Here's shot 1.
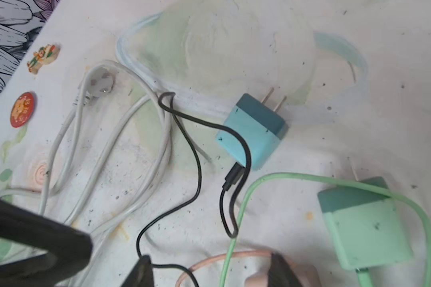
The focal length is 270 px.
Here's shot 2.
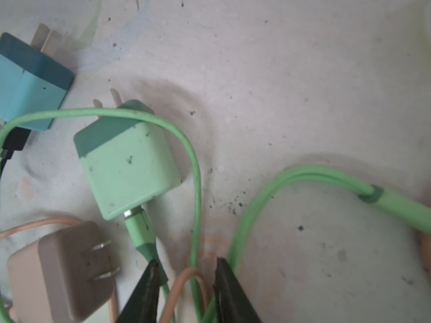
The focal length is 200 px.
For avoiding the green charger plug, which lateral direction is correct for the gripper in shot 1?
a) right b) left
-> b) left
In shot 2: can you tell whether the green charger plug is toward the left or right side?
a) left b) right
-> a) left
